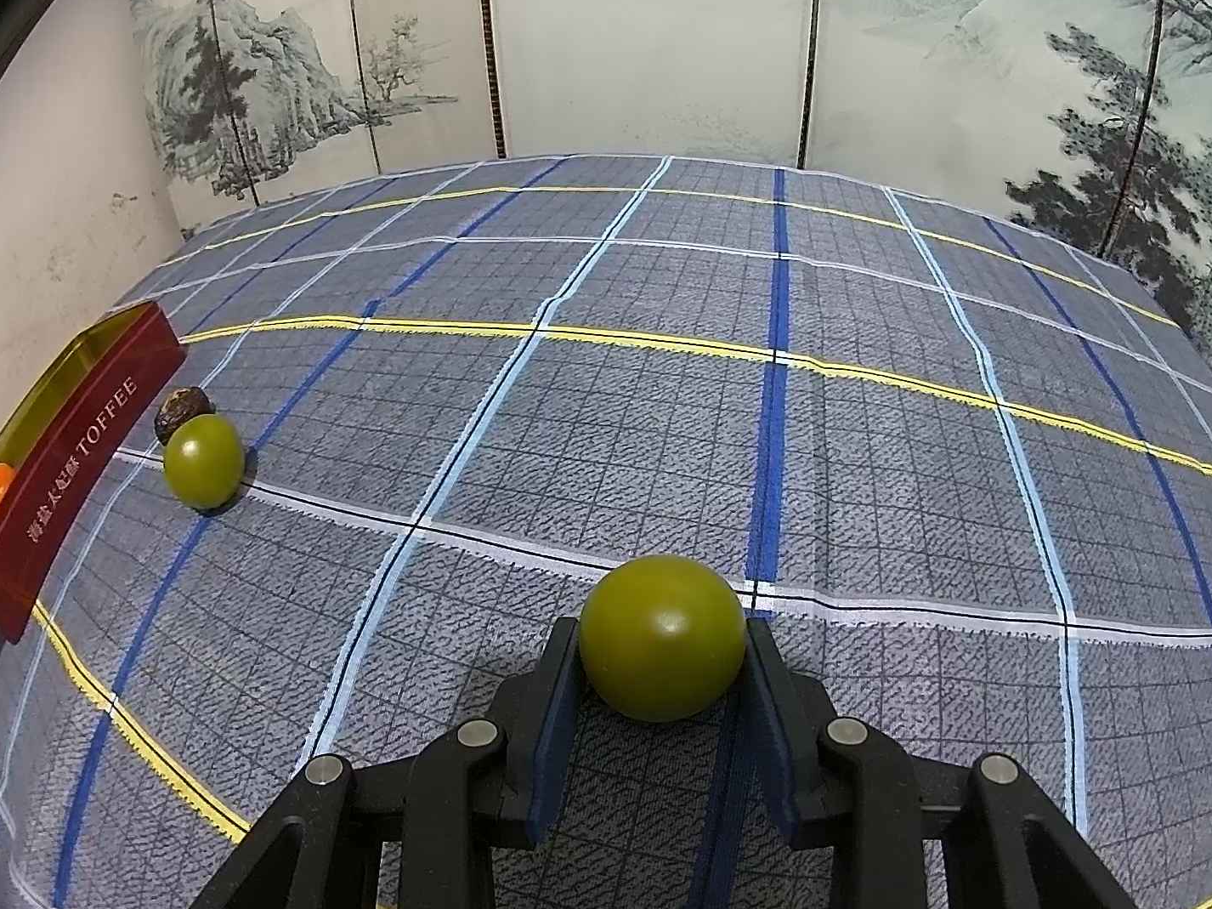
**Width across the green fruit located at (664,630), please.**
approximately 1.3 in

**How far away does the green fruit located at (664,630) sit from the point where this was shot?**
approximately 3.8 in

